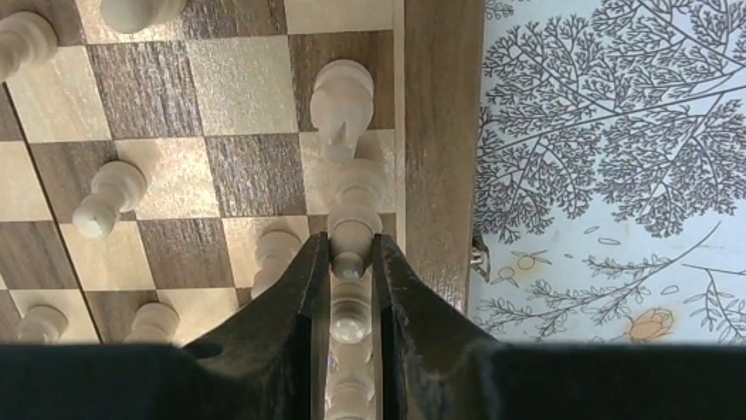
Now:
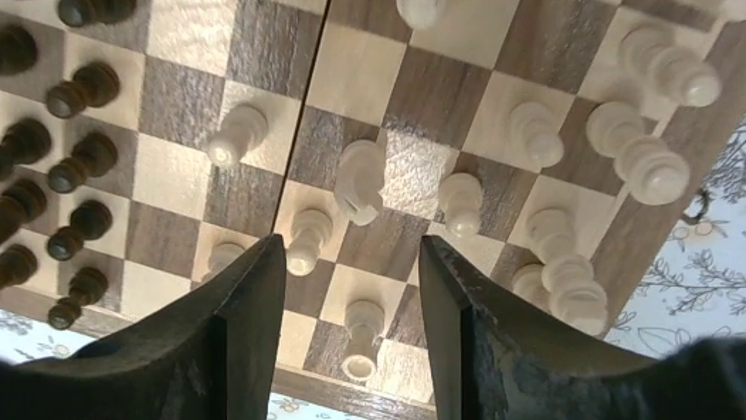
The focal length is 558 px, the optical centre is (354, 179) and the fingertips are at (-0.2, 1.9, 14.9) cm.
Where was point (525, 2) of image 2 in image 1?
[213, 156]
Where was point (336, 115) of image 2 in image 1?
[113, 291]
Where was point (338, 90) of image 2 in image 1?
[102, 270]
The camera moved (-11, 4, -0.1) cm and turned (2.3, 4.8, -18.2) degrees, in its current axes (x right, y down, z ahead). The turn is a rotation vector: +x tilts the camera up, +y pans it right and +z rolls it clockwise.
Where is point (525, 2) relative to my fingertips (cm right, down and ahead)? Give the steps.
Same point in image 1: (213, 156)
Lens distortion: small
With the camera's turn undone = (213, 156) rotated by (-2.3, -4.8, 18.2) degrees = (174, 126)
Shift in x = 174 - 525 = -351 px
Pixels from centre = 174 - 354 = -180 px
Depth = (focal length * move right - pixels from centre * move ahead) / shift = (558 * (-11) - (-180) * (-0.1)) / (-351) = (-6138 - 18) / (-351) = -6156 / (-351) = 17.5 cm
Right of the camera = (x - centre x) * depth / focal length = (525 - 354) * 17.5 / 558 = 5.4 cm
Down from the camera = (y - centre y) * depth / focal length = (2 - 179) * 17.5 / 558 = -5.6 cm
Offset = (right, down, depth) - fingertips = (5.4, -5.6, 17.5) - (-0.2, 1.9, 14.9) = (5.6, -7.5, 2.6) cm
Between the fingers? no
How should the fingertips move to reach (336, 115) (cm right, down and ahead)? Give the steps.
Same point in image 1: (113, 291)
Lens distortion: small
With the camera's turn undone = (113, 291) rotated by (-2.3, -4.8, 18.2) degrees = (26, 227)
Shift in x = 26 - 336 = -310 px
Pixels from centre = 26 - 354 = -328 px
Depth = (focal length * move right - pixels from centre * move ahead) / shift = (558 * (-11) - (-328) * (-0.1)) / (-310) = (-6138 - 32.8) / (-310) = -6170.8 / (-310) = 19.9 cm
Right of the camera = (x - centre x) * depth / focal length = (336 - 354) * 19.9 / 558 = -0.6 cm
Down from the camera = (y - centre y) * depth / focal length = (115 - 179) * 19.9 / 558 = -2.3 cm
Offset = (right, down, depth) - fingertips = (-0.6, -2.3, 19.9) - (-0.2, 1.9, 14.9) = (-0.4, -4.2, 5.0) cm
Between the fingers? no
